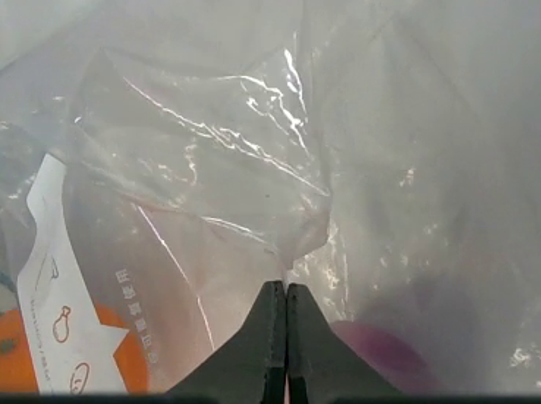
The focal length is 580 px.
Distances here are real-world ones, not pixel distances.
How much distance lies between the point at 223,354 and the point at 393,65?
11.7 cm

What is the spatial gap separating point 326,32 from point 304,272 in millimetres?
84

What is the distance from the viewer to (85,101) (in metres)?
0.279

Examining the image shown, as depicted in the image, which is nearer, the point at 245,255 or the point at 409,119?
the point at 409,119

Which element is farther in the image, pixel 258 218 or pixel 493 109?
pixel 258 218

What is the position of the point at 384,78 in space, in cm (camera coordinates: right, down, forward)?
(3.6, -3.9, 18.1)

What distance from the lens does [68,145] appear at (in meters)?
0.287

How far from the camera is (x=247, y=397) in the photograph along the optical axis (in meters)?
0.076

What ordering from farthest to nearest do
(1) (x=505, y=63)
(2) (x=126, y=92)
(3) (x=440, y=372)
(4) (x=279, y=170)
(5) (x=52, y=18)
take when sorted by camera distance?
(5) (x=52, y=18)
(2) (x=126, y=92)
(4) (x=279, y=170)
(3) (x=440, y=372)
(1) (x=505, y=63)

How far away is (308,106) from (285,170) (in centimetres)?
2.5

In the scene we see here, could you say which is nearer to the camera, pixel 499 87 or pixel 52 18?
pixel 499 87

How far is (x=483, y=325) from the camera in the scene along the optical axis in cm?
17.1

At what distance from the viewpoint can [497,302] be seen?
16.7 cm

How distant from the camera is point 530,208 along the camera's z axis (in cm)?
15.9

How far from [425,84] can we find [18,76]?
0.241 meters

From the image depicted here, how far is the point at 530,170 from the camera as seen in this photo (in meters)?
0.159

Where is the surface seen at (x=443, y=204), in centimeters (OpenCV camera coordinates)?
(5.3, 0.1, 17.3)

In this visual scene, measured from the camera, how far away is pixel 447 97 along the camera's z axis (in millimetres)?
170

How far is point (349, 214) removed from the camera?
19.5cm

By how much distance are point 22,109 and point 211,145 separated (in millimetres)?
140

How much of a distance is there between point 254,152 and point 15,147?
162 millimetres

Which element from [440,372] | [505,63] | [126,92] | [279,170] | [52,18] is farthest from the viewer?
[52,18]

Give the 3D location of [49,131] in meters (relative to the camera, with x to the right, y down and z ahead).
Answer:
(-0.112, -0.036, 0.297)
